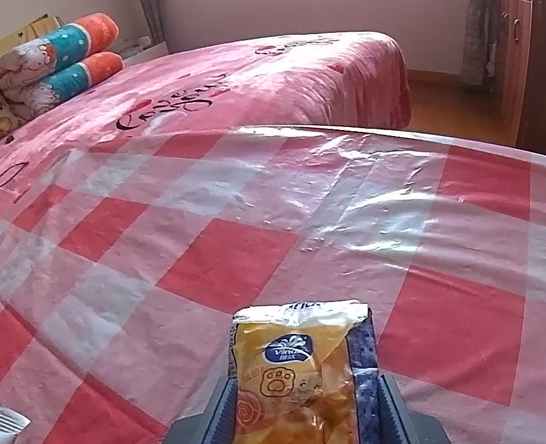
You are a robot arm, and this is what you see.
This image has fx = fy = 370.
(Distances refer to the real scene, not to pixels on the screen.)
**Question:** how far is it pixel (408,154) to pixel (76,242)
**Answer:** 23.3 cm

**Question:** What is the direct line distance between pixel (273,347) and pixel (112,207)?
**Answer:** 18.9 cm

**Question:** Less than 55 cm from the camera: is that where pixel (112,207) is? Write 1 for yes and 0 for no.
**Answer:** 1

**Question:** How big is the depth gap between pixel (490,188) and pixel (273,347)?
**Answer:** 7.0 cm

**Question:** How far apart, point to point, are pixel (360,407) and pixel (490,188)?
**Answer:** 15.8 cm

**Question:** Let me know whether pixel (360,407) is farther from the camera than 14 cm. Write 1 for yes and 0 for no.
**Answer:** 0

